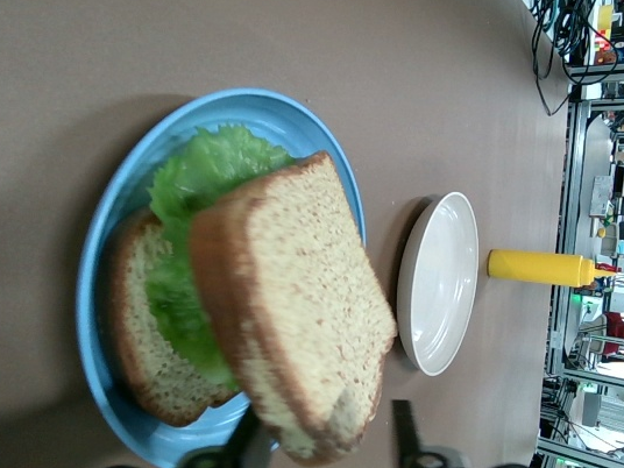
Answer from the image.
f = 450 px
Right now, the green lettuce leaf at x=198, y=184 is 11 centimeters from the gripper tips.
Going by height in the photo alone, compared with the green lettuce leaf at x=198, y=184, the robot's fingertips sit lower.
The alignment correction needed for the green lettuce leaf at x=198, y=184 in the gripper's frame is 6 centimeters left and 9 centimeters up.
